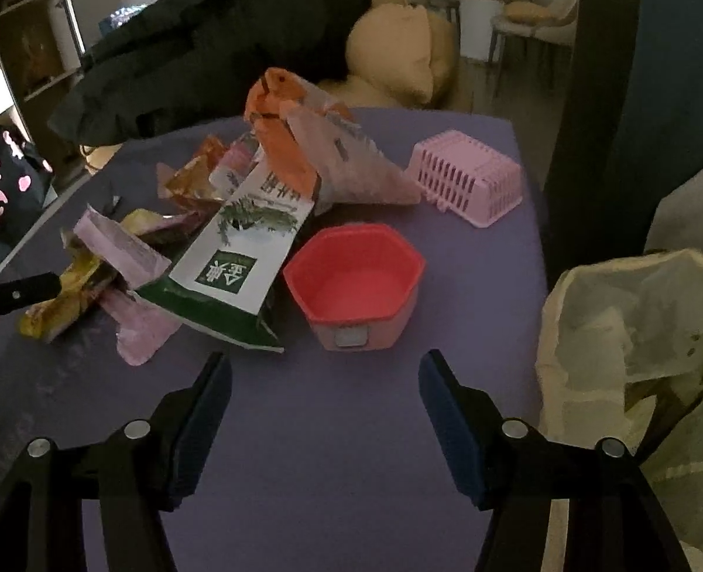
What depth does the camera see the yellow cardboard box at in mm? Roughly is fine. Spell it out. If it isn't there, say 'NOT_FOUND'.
NOT_FOUND

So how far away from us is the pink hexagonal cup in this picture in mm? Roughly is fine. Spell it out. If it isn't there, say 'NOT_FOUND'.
Two hundred three millimetres.

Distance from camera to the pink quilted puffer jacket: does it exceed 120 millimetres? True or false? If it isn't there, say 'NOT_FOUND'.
NOT_FOUND

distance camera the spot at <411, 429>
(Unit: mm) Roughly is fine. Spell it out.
One hundred fifty-five millimetres.

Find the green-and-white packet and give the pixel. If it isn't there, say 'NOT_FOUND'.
<237, 260>

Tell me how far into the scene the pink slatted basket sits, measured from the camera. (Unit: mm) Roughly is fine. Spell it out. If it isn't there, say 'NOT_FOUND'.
Two hundred thirty-one millimetres.

